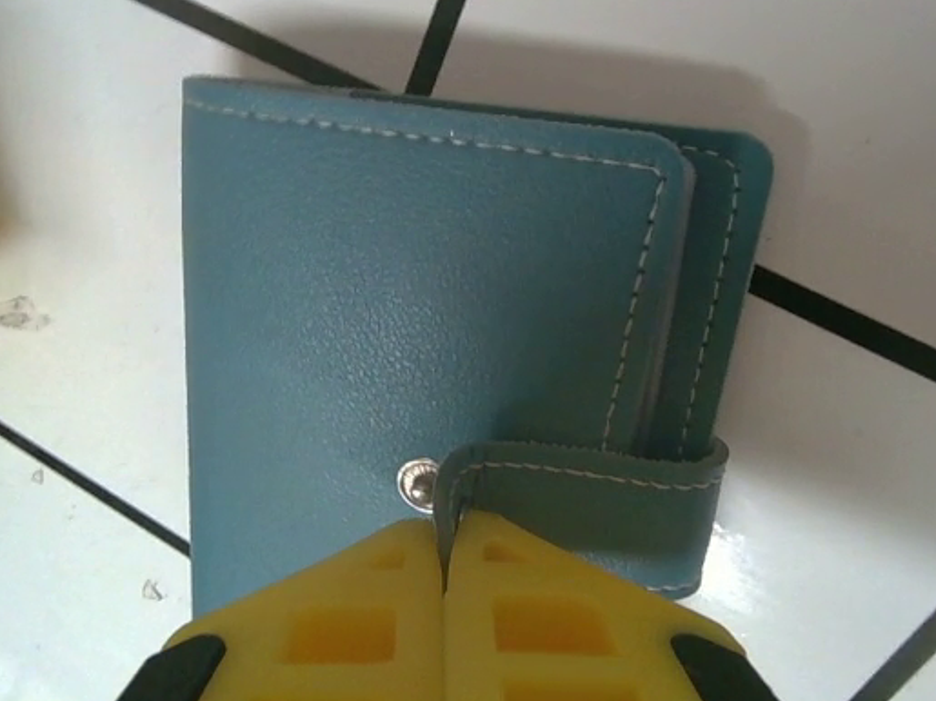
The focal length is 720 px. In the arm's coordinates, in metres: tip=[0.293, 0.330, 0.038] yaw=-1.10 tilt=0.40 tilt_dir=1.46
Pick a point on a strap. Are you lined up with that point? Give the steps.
Strap: pixel (633, 514)
Spot straight below the gripper: (497, 467)
Error right in the picture ≈ 0.023 m
Error up in the picture ≈ 0.005 m, ignoring height (the point only appears below the landing spot because of the viewpoint)
Picture right, in the arm's axes = (cos(yaw), sin(yaw)) = (cos(-1.10), sin(-1.10)) = (0.454, -0.891)
Picture up, in the arm's axes = (-sin(yaw), cos(yaw)) = (0.891, 0.454)
Move = error right × picture right + error up × picture up = 0.023 × (0.454, -0.891) + 0.005 × (0.891, 0.454) = (0.015, -0.018) m
Target = tip + move = (0.293, 0.330) + (0.015, -0.018) = (0.308, 0.312) m
Length of the move = √(0.015² + (-0.018)²) = 0.023 m
Lined up (within 0.02 m)? 0.023 ≥ 0.02, so no
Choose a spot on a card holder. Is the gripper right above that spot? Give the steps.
Card holder: pixel (495, 293)
Spot straight below the gripper: (497, 467)
Error right in the picture ≈ 0.004 m
Error up in the picture ≈ 0.034 m
Picture right, in the arm's axes = (cos(yaw), sin(yaw)) = (cos(-1.10), sin(-1.10)) = (0.454, -0.891)
Picture up, in the arm's axes = (-sin(yaw), cos(yaw)) = (0.891, 0.454)
Move = error right × picture right + error up × picture up = 0.004 × (0.454, -0.891) + 0.034 × (0.891, 0.454) = (0.032, 0.012) m
Target = tip + move = (0.293, 0.330) + (0.032, 0.012) = (0.325, 0.342) m
Length of the move = √(0.032² + 0.012²) = 0.034 m
Lined up (within 0.02 m)? 0.034 ≥ 0.02, so no
